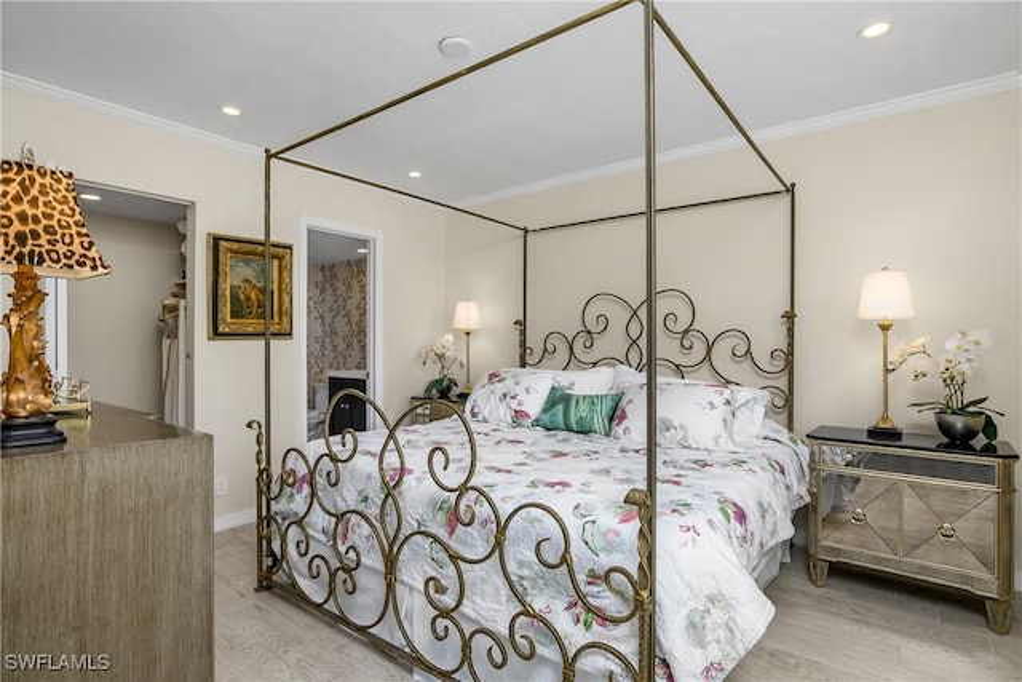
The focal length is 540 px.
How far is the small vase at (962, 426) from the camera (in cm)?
242.4
